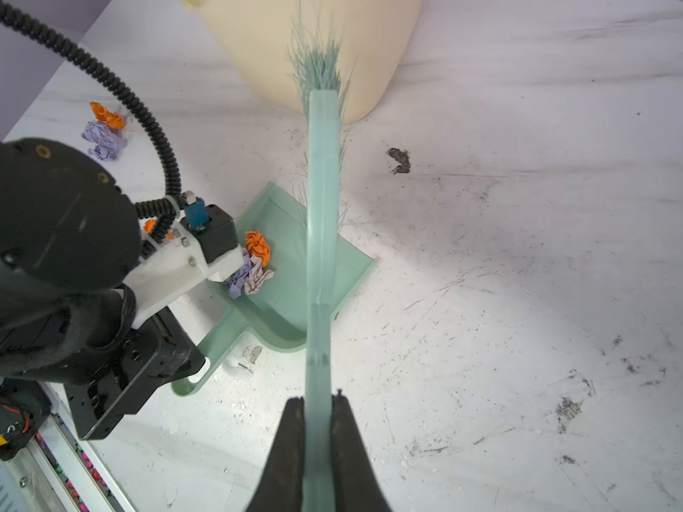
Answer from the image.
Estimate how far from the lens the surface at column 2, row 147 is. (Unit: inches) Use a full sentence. From where the picture was taken, the surface at column 2, row 147 is about 3.3 inches away.
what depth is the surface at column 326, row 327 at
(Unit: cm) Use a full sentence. The camera sees the surface at column 326, row 327 at a depth of 9.9 centimetres.
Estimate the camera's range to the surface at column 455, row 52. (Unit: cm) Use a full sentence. The distance between the lens and the surface at column 455, row 52 is 32.9 centimetres.
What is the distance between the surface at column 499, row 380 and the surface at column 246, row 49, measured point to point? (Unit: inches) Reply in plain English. Straight-line distance, the surface at column 499, row 380 to the surface at column 246, row 49: 13.9 inches.
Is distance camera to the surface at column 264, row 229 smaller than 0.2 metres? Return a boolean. false
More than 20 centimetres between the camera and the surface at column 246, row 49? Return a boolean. true
